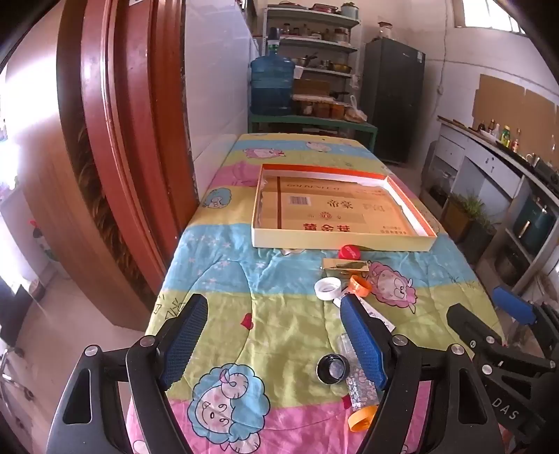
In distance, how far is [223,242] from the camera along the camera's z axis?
0.30 m

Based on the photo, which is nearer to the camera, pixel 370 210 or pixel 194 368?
pixel 194 368

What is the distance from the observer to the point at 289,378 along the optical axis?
6.71 inches

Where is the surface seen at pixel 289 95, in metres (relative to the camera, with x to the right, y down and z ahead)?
(0.087, -0.872, 1.097)

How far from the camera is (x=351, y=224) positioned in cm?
34.5

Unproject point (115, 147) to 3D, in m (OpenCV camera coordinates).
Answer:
(-0.224, -0.128, 0.219)

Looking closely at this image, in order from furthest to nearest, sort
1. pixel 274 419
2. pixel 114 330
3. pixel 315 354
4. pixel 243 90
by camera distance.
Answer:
1. pixel 243 90
2. pixel 114 330
3. pixel 315 354
4. pixel 274 419

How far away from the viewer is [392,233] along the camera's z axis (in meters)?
0.34

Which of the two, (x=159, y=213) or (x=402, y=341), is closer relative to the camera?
(x=402, y=341)

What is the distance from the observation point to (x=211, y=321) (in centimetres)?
21.1

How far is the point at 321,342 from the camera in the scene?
0.20 m

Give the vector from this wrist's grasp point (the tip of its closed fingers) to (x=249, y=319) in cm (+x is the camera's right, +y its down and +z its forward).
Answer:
(-2.7, 5.0, 8.7)

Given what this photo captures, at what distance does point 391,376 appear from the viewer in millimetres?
54

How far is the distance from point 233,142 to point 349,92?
6.519 feet

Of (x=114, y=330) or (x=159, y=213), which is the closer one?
(x=159, y=213)

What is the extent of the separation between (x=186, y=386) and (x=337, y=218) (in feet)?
1.06

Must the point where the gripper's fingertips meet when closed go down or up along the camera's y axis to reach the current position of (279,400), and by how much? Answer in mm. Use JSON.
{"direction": "down", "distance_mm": 109}

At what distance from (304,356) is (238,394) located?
7.4cm

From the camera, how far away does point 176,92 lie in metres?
0.24

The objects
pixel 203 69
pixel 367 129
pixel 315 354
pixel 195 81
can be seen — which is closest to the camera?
pixel 315 354

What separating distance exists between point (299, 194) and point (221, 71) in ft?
1.37

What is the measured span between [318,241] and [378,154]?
234.9 centimetres

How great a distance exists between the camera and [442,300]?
0.756 feet

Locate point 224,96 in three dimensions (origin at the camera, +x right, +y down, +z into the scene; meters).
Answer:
(-0.147, -0.412, 0.513)

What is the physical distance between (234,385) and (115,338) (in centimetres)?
81.6

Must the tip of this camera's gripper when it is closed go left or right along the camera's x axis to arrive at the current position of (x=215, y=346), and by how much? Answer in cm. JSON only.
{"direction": "left", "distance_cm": 5.9}

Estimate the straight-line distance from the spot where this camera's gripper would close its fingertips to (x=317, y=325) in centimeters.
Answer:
11.2
